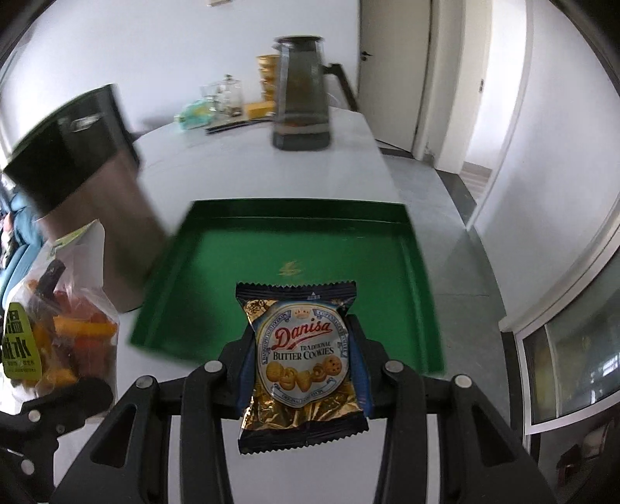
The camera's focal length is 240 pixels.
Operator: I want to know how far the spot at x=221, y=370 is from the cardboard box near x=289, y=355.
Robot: Not in the image
Operator: 300 centimetres: is the spot at x=407, y=84 farther than that from the camera?
Robot: No
Operator: How far away from the viewer does the spot at x=400, y=141 sit?
Robot: 207 centimetres
Operator: Do you see a green tray anywhere?
Robot: Yes
Operator: What is the depth value of the white desk near x=240, y=163?
Robot: 43 centimetres
Operator: Give the depth of the Danisa cookie packet relative to the camera.
Robot: 9 centimetres
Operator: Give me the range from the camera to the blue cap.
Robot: No blue cap in this image
